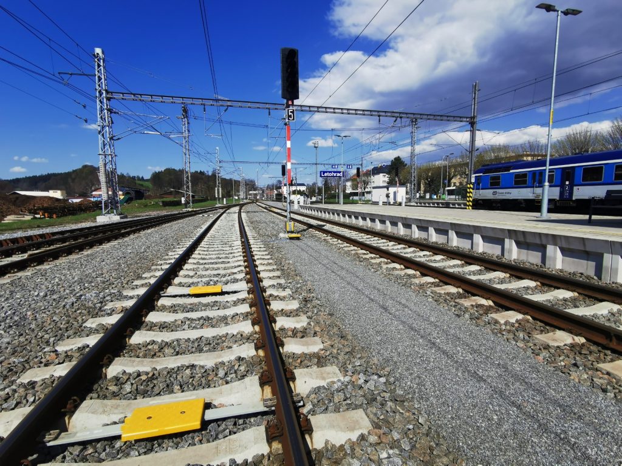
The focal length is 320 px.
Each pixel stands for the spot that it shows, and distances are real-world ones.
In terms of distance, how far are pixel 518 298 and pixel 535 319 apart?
1.37 ft

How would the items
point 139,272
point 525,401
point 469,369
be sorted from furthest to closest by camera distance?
point 139,272 > point 469,369 > point 525,401

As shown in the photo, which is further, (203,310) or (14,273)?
(14,273)

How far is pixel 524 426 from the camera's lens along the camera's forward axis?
94.5 inches

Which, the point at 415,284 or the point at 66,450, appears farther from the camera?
the point at 415,284

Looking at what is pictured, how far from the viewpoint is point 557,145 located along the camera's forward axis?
44281 mm

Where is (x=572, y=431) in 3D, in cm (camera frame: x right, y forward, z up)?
(189, 235, -143)

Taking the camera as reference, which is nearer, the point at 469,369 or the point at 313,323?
the point at 469,369

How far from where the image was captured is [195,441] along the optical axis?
218 centimetres

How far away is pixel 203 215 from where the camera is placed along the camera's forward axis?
100ft

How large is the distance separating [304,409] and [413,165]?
3859 cm

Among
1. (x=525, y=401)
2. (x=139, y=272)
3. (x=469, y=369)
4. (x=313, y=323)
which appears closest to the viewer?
(x=525, y=401)

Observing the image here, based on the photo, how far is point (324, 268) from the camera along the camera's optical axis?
24.8 feet

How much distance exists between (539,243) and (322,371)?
6688mm

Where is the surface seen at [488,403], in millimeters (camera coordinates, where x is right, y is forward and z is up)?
(1452, 2656, -1393)

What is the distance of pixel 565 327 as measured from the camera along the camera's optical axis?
12.6 ft

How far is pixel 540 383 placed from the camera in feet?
9.62

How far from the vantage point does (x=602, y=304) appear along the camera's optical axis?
4.60 metres

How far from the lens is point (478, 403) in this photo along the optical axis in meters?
2.66

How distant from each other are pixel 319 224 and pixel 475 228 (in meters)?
9.98

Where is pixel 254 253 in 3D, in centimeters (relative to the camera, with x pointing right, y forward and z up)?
(-161, 919, -59)

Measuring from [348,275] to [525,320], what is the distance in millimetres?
3357

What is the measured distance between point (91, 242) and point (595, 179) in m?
24.4
